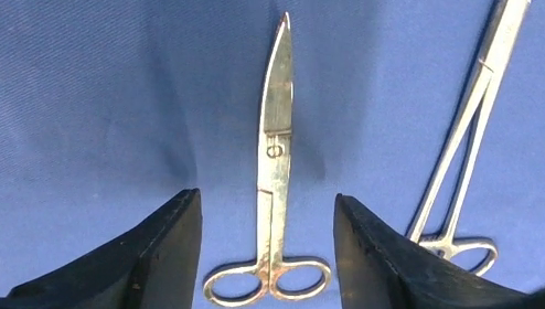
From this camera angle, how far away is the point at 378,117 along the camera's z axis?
0.14 meters

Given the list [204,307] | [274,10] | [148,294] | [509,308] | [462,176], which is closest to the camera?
[509,308]

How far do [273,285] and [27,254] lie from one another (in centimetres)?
9.4

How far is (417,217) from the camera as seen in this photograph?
0.18m

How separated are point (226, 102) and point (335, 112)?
0.106 feet

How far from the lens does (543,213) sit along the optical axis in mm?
189

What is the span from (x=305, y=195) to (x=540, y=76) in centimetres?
8.2

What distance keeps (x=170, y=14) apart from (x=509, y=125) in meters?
0.11

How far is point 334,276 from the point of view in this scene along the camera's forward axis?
0.20m

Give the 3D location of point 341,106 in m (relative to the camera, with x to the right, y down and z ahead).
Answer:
(0.020, -0.014, 0.140)

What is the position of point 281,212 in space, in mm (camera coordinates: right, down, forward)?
(3, 20, 168)

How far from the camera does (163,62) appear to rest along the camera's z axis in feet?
0.40

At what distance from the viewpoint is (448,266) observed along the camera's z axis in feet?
0.29

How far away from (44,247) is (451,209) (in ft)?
0.48

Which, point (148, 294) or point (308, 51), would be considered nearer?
point (148, 294)

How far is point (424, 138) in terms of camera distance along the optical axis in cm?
15.3

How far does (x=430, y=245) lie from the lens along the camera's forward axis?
191 millimetres

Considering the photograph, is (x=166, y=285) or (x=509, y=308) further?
(x=166, y=285)

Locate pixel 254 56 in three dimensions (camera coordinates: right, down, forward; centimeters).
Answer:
(-0.5, -2.6, 12.5)

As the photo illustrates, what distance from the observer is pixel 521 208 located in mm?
184

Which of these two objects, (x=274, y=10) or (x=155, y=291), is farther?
(x=274, y=10)

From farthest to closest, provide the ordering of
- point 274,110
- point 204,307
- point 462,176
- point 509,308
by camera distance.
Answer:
point 204,307, point 462,176, point 274,110, point 509,308

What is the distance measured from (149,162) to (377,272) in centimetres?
8.3
